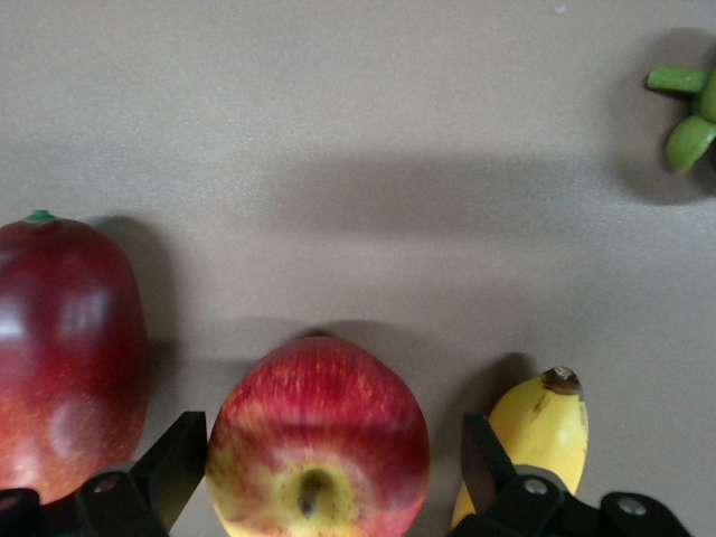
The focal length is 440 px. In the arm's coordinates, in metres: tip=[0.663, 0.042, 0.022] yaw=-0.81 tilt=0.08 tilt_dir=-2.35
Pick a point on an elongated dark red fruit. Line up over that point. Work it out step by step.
Elongated dark red fruit: at (67, 358)
Where the gripper would land: (334, 437)
Error right in the image: about -0.080 m
Error up in the image: about 0.042 m
Image right, in the arm's axes = (cos(yaw), sin(yaw)) = (cos(-0.81), sin(-0.81)) = (0.689, -0.724)
Image up, in the arm's axes = (-sin(yaw), cos(yaw)) = (0.724, 0.689)
Move = error right * image right + error up * image up = -0.080 * (0.689, -0.724) + 0.042 * (0.724, 0.689) = (-0.025, 0.087) m
New position = tip + move = (0.663, 0.042) + (-0.025, 0.087) = (0.638, 0.129) m
Distance to move = sqrt((-0.025)^2 + 0.087^2) = 0.091 m
Already lined up (within 0.02 m)? 0.091 >= 0.02, so no
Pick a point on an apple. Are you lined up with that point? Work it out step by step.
Apple: at (319, 449)
Where the gripper would land: (334, 437)
Error right in the image: about -0.003 m
Error up in the image: about 0.018 m (measured parallel to the ground, though from here the point appears below the landing spot)
Image right, in the arm's axes = (cos(yaw), sin(yaw)) = (cos(-0.81), sin(-0.81)) = (0.689, -0.724)
Image up, in the arm's axes = (-sin(yaw), cos(yaw)) = (0.724, 0.689)
Move = error right * image right + error up * image up = -0.003 * (0.689, -0.724) + 0.018 * (0.724, 0.689) = (0.011, 0.015) m
New position = tip + move = (0.663, 0.042) + (0.011, 0.015) = (0.674, 0.057) m
Distance to move = sqrt(0.011^2 + 0.015^2) = 0.019 m
Lined up (within 0.02 m)? 0.019 < 0.02, so yes
